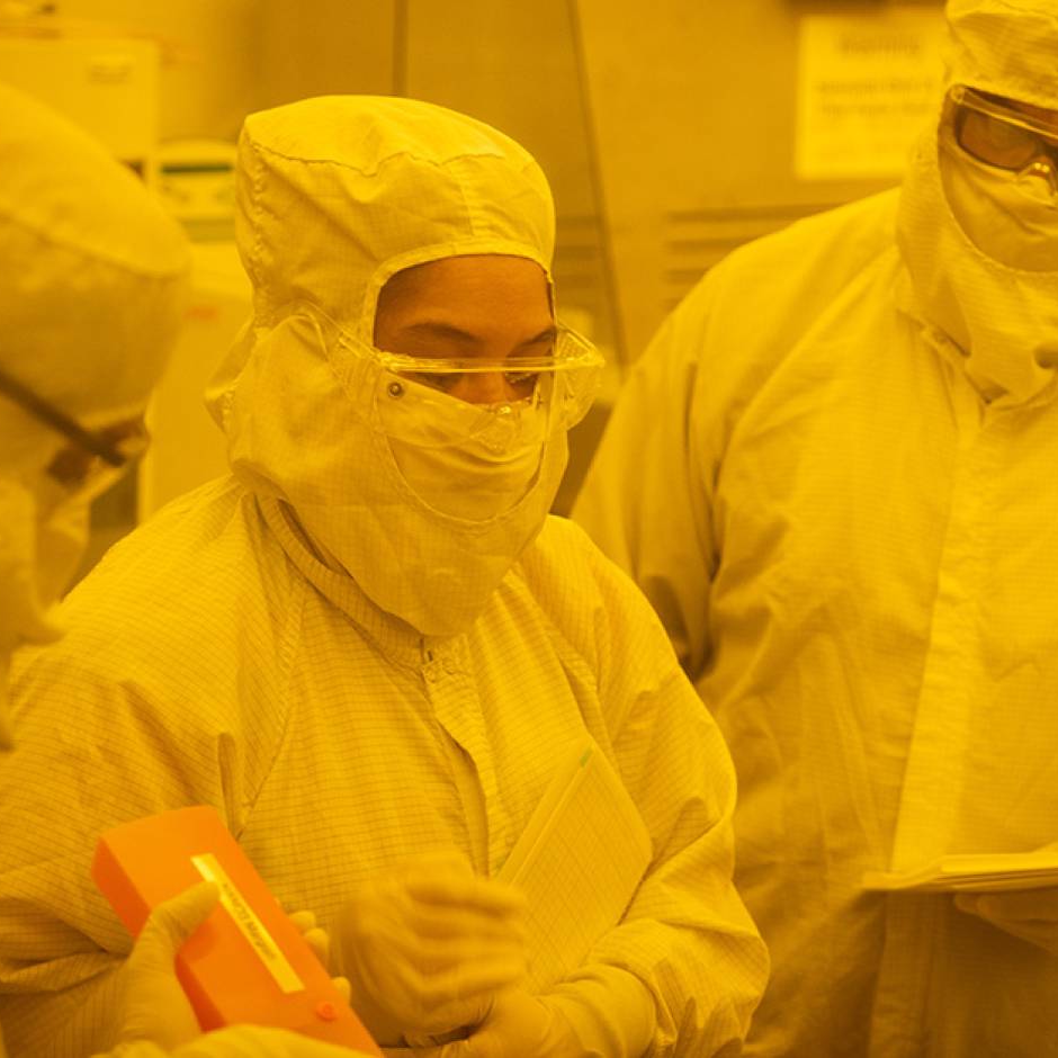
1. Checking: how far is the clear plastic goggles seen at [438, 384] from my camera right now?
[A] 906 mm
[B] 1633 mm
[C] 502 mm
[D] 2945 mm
B
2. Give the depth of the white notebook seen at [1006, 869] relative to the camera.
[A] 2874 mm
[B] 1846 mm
B
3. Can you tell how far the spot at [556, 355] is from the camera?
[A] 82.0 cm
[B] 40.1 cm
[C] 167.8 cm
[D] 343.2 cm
C
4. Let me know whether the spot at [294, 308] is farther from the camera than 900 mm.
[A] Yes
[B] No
A
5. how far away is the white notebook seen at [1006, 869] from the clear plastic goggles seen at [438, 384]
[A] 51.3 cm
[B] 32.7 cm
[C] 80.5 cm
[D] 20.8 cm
A
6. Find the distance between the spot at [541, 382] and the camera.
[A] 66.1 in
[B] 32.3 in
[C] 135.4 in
A
